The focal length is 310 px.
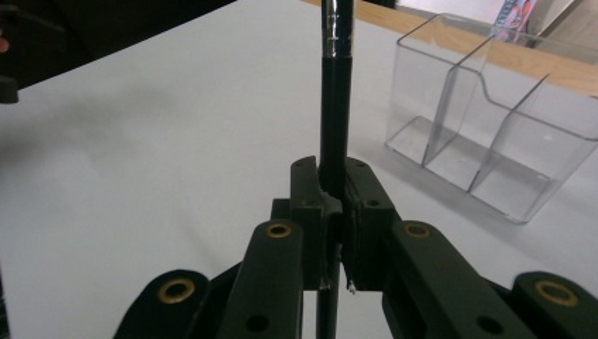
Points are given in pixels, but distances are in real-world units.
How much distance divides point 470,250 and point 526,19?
157.3 centimetres

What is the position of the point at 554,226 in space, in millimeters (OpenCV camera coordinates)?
(185, 42, 220)

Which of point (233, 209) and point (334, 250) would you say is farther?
point (233, 209)

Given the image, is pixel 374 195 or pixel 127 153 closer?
pixel 374 195

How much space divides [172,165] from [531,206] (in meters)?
0.301

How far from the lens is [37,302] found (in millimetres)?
225

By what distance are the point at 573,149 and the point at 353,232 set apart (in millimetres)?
165

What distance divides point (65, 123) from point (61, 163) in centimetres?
7.2

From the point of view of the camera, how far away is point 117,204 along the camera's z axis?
0.279 metres

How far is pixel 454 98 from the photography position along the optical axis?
20.1 cm

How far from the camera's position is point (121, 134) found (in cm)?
34.4

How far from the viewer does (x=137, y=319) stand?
0.050 metres

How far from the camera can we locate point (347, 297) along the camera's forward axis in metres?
0.204

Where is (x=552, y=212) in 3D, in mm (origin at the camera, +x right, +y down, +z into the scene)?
(190, 32, 228)

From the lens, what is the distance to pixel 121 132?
346 mm

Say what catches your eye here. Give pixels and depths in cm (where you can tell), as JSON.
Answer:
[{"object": "glossy band", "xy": [337, 28]}, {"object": "slim black pen", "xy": [334, 106], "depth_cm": 8.4}]

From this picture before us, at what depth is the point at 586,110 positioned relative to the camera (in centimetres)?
21.0

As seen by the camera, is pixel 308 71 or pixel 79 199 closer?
pixel 79 199
